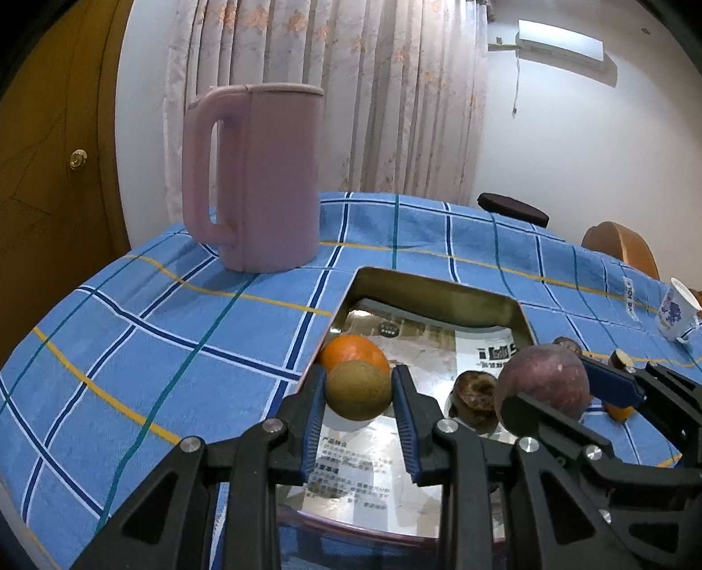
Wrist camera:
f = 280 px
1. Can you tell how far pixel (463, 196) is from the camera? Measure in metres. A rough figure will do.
Approx. 2.25 metres
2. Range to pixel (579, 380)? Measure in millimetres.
Approx. 83 millimetres
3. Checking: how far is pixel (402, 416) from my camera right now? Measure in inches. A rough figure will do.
Approx. 3 inches
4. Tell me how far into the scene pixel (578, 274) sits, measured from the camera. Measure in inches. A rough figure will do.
Approx. 13 inches
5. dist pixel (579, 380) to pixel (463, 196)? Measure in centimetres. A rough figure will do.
Approx. 250 centimetres
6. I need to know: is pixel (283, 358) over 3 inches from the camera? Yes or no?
Yes
